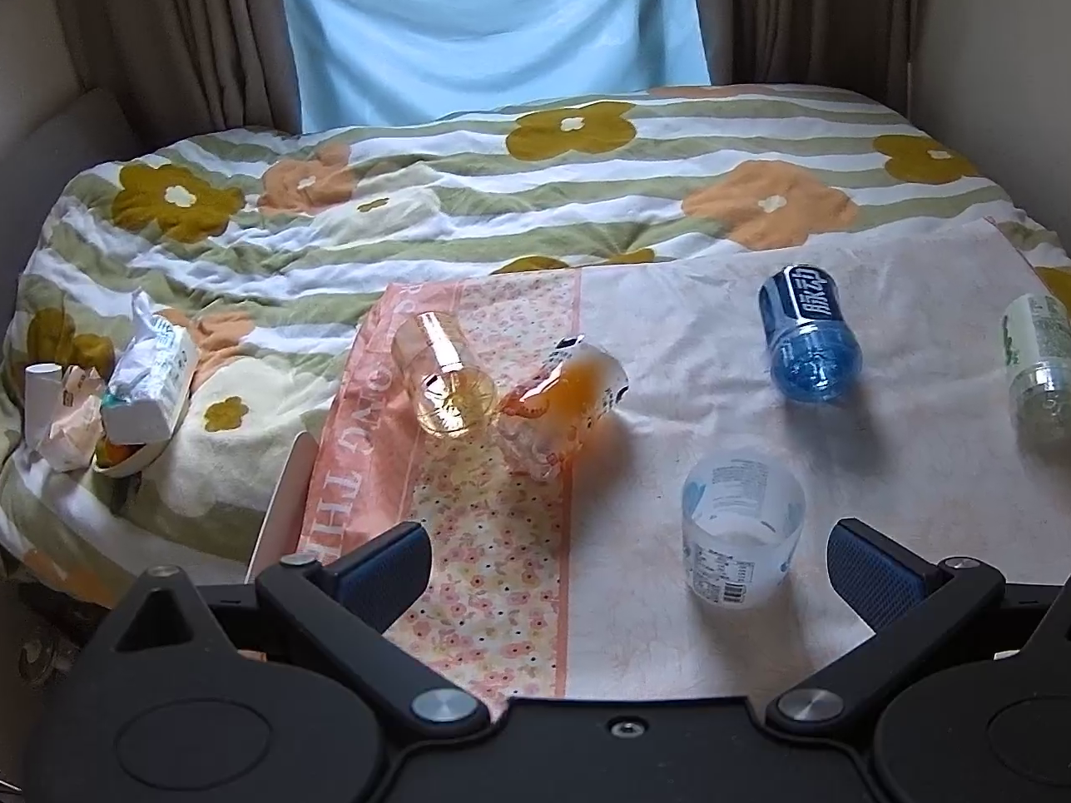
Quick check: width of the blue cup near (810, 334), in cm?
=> Around 5.7 centimeters.
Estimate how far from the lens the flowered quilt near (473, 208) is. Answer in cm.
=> Around 102.1 centimeters.
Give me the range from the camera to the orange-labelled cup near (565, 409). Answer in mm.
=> Around 375 millimeters.
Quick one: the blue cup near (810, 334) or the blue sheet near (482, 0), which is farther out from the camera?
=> The blue sheet.
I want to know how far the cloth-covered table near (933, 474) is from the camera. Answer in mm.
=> Around 379 millimeters.
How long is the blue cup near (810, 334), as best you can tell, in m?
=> Around 0.104 meters.
